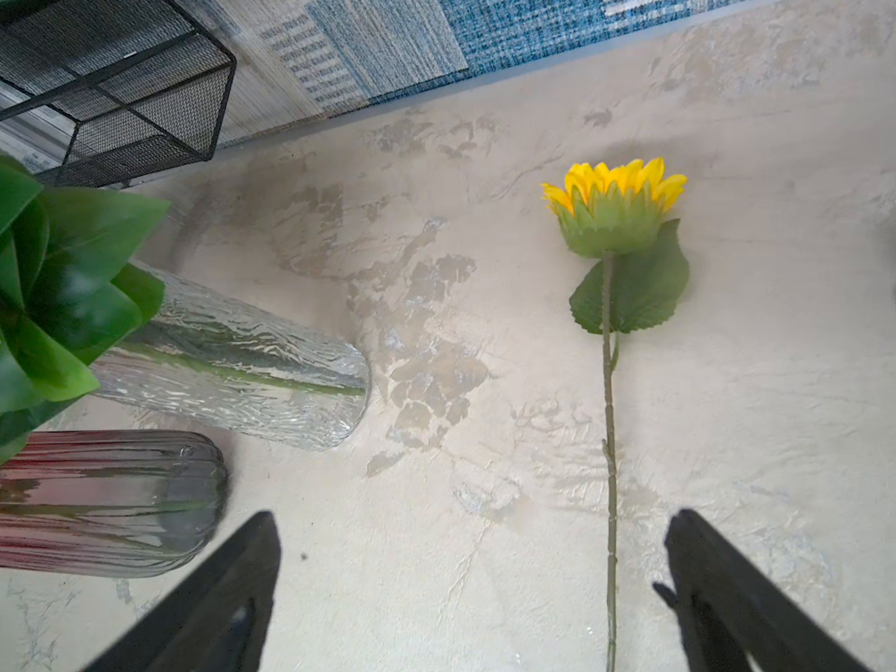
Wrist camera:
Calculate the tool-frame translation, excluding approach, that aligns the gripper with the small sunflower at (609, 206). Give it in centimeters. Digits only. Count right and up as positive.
[+8.1, +0.9]
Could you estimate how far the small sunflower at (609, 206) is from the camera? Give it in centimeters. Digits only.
27.0
